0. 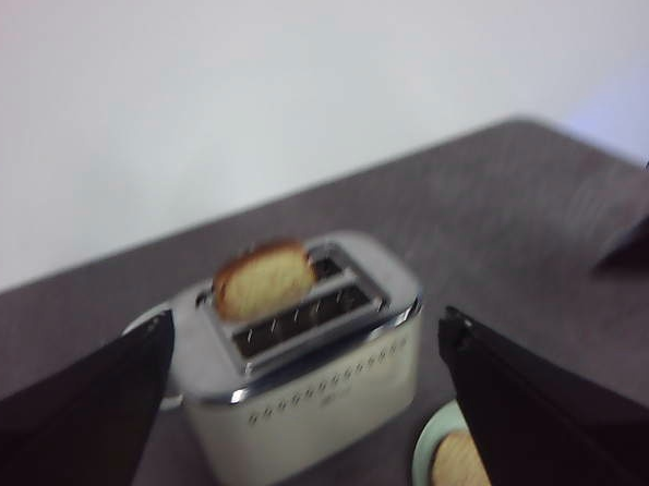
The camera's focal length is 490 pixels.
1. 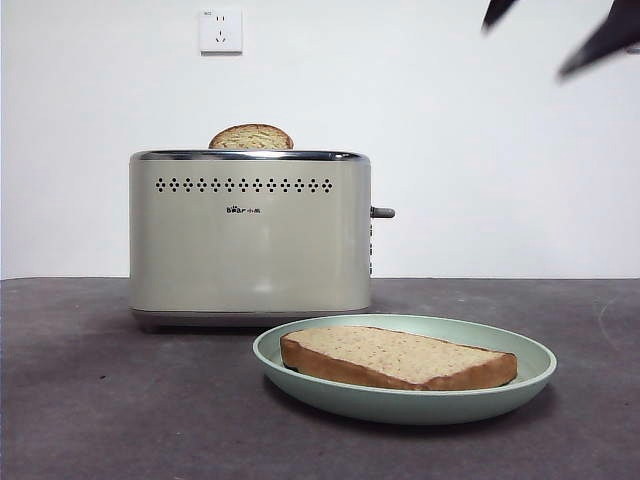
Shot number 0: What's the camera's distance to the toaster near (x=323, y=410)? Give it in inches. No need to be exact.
19 inches

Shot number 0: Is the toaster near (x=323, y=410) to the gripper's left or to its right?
right

